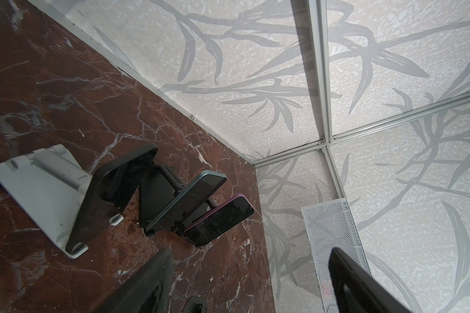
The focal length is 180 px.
What is the forward (approach-axis) distance from the jaw tips to the purple-edged phone?
Along the tool axis, the purple-edged phone sits beyond the tool tip by 21.7 centimetres.
To grab the white stand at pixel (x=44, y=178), do I steer left or right?
Measured against the claw, the white stand lies left.
remaining gripper advance to the white stand?
The forward offset of the white stand from the gripper's fingertips along the gripper's axis is 11.1 centimetres.
how much to nudge the hand left or right for the purple-edged phone
The TCP must translate sideways to align with the purple-edged phone, by 6.7 centimetres left.
